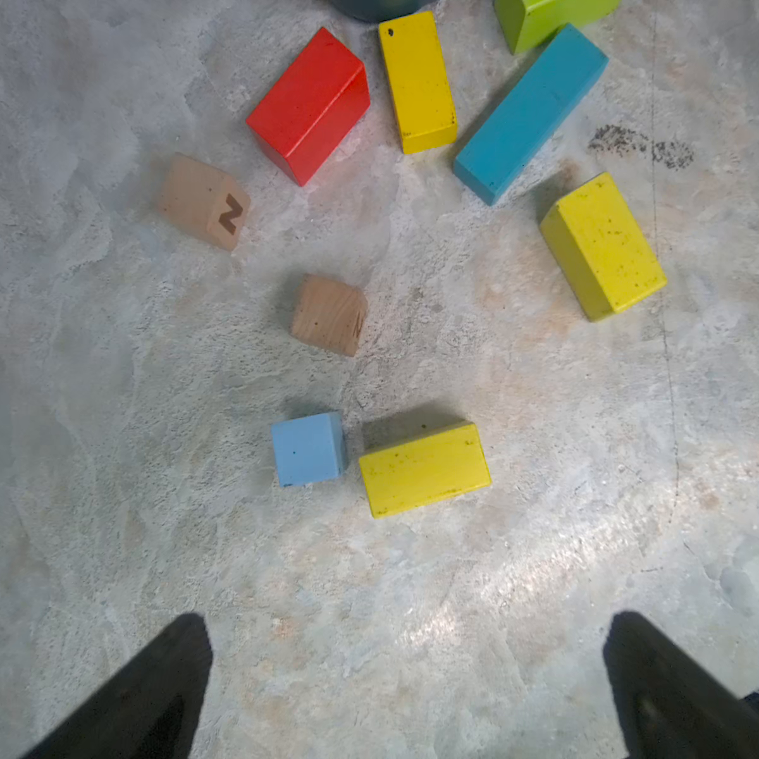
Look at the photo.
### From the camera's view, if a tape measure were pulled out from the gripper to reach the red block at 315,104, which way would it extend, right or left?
left

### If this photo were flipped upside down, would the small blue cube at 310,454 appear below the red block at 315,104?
no

